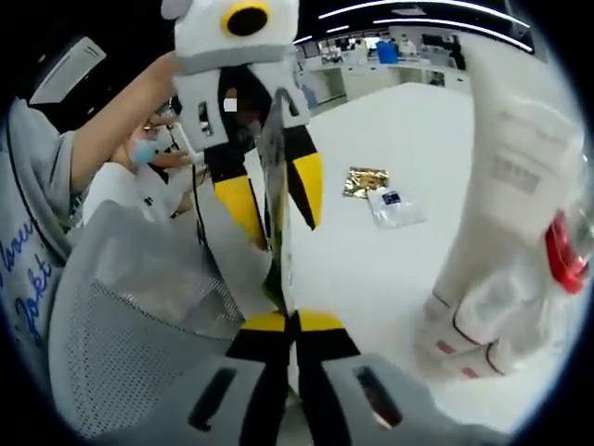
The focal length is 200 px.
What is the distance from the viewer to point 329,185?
0.284 m

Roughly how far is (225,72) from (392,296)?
0.222m

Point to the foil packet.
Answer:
(275, 177)

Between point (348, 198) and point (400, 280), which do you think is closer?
point (400, 280)

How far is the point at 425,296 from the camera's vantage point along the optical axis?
0.138m

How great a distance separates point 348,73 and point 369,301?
9.766ft

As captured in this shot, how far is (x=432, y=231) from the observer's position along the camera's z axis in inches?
6.95

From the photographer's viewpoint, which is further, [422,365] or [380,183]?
[380,183]

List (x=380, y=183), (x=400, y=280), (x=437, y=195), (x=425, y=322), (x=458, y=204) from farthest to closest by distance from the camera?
(x=380, y=183) → (x=437, y=195) → (x=458, y=204) → (x=400, y=280) → (x=425, y=322)

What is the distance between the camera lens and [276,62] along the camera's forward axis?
0.106 meters

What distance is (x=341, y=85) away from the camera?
2.849 meters

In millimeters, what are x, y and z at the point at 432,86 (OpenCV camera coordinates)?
(681, -674, 607)

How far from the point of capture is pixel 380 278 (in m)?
0.167

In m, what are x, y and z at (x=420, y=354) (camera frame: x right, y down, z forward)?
(0.101, 0.106, 0.106)

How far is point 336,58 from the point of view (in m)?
2.511

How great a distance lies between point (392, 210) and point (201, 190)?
0.393m

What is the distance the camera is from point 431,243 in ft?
0.553

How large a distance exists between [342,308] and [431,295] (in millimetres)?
84
